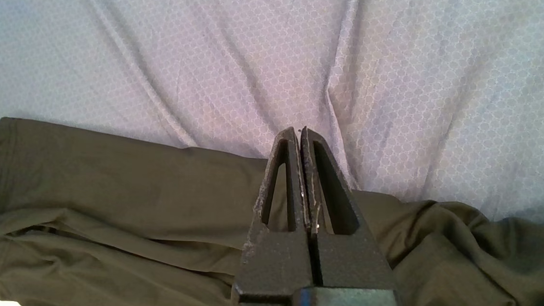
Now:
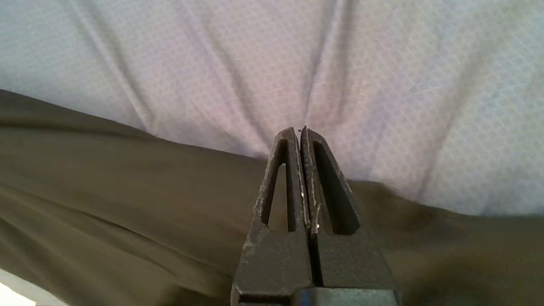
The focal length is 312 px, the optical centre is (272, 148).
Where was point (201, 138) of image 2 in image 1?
[216, 134]
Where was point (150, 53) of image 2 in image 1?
[169, 53]
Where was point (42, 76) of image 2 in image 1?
[65, 74]
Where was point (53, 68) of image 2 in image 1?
[75, 66]
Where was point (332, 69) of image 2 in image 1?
[341, 71]
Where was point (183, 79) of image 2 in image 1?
[199, 79]
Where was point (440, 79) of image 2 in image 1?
[443, 82]
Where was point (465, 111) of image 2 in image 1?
[466, 112]
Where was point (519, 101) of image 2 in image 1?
[516, 103]
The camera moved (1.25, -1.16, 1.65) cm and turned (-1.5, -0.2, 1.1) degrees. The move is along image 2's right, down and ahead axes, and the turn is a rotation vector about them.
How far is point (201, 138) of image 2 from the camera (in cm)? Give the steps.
Match in image 1: (216, 134)
Lens distortion: small
Corrected for the turn = (216, 134) rotated by (1.5, 0.2, -1.1) degrees = (217, 127)
Shift in x = 217 - 201 = 16 px
Pixels from centre = 217 - 272 = -55 px
Depth = (focal length × move right - pixels from centre × move ahead) / shift = (312 × 1.25 - (-55) × 1.65) / 16 = (390 - (-90.75)) / 16 = 480.75 / 16 = 30.0 cm
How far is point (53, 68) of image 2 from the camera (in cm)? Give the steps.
Match in image 1: (75, 66)
Lens distortion: small
Corrected for the turn = (75, 66) rotated by (1.5, 0.2, -1.1) degrees = (74, 61)
Shift in x = 74 - 53 = 21 px
Pixels from centre = 74 - 272 = -198 px
Depth = (focal length × move right - pixels from centre × move ahead) / shift = (312 × 1.25 - (-198) × 1.65) / 21 = (390 - (-326.7)) / 21 = 716.7 / 21 = 34.1 cm
